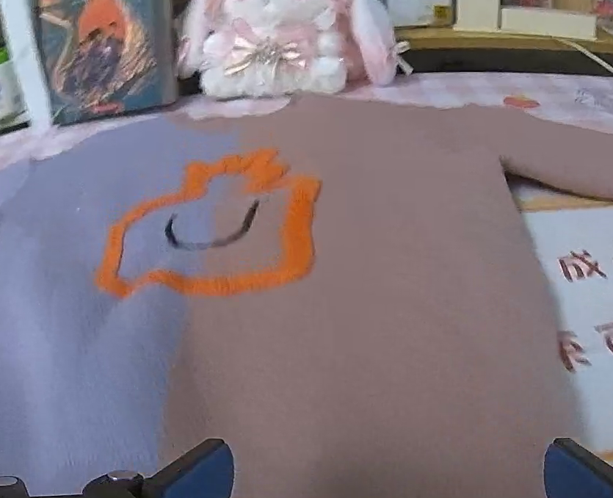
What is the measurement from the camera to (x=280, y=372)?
0.790 feet

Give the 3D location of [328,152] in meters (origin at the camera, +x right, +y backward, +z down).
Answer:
(0.016, -0.420, -0.075)

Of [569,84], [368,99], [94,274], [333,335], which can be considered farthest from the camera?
[569,84]

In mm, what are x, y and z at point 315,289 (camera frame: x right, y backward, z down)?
(5, -286, 21)

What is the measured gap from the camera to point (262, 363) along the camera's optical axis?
0.810ft

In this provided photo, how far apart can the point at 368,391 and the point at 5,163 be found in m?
0.525

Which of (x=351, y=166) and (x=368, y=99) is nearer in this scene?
(x=351, y=166)

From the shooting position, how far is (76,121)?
0.613 m

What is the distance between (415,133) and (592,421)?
0.944ft

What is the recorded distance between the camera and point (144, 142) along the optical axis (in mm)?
483

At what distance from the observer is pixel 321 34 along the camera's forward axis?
533 mm

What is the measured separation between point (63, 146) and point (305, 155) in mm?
305

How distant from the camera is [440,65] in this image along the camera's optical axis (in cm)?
63.0

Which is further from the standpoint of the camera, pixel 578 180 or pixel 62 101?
pixel 62 101

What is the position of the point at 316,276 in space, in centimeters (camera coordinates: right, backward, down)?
(0.5, -29.6, 1.5)

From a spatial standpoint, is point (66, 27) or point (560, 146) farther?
point (66, 27)

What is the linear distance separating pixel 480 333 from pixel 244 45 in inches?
16.37

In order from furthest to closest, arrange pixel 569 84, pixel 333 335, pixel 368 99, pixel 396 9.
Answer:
pixel 396 9 → pixel 569 84 → pixel 368 99 → pixel 333 335

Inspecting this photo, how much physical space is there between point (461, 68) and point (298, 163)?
33.0 cm

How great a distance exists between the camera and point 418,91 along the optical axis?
21.99 inches

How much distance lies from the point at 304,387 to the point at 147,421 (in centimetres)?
6.9

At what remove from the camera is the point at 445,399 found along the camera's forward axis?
0.219 meters

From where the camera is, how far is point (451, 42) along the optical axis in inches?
24.16
